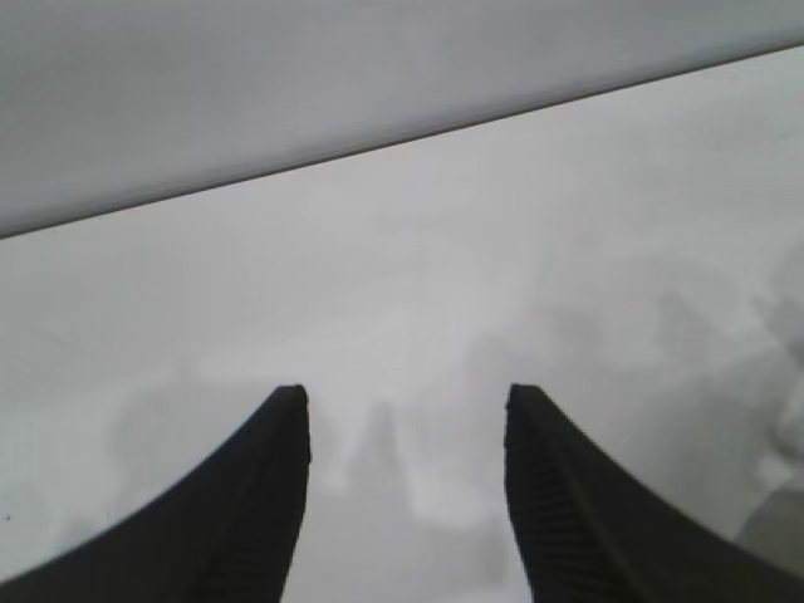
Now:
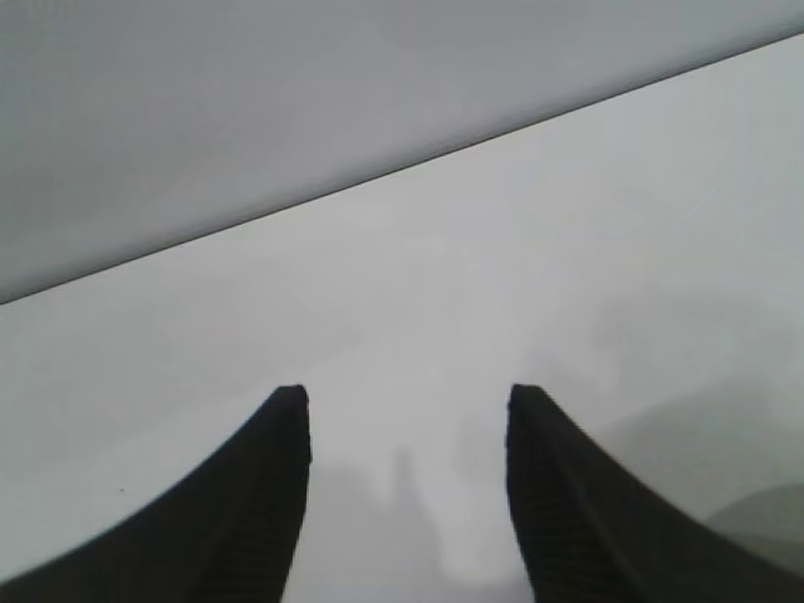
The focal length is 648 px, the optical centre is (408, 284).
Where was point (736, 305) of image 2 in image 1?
[750, 329]
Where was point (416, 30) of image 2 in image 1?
out of view
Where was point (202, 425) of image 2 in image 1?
[124, 422]
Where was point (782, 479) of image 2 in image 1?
[781, 532]
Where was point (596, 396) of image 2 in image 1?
[587, 421]
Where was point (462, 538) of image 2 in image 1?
[423, 578]
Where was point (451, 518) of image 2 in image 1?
[412, 553]
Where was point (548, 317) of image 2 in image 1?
[542, 324]
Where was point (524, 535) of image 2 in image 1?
on the gripper
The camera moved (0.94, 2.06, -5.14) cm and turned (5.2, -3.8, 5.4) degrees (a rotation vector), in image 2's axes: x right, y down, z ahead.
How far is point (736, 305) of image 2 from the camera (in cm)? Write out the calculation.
In image 1: (750, 329)
Lens distortion: small
Corrected for the turn = (750, 329) rotated by (-5.2, 3.8, -5.4) degrees = (816, 355)
Parallax in x = 816 - 736 = 80 px
Pixels from centre = 816 - 408 = 408 px
Depth = (focal length · move right - pixels from centre · move ahead) / parallax = (648 · 0.94 - 408 · (-5.14)) / 80 = (609.12 - (-2097.12)) / 80 = 2706.24 / 80 = 33.8 cm
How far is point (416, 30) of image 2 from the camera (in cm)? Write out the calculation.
In image 1: out of view, so can't triangulate
Depth by eye ≈ 31.1 cm
